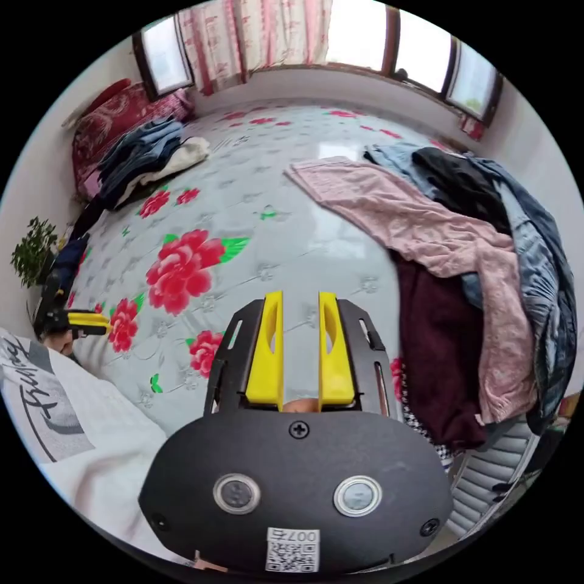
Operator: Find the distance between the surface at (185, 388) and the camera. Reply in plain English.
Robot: Around 9.4 inches.
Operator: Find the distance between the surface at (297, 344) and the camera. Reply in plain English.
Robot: Around 10.4 inches.
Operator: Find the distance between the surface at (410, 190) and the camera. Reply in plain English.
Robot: Around 13.1 inches.
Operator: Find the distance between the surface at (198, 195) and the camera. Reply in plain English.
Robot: Around 16.3 inches.
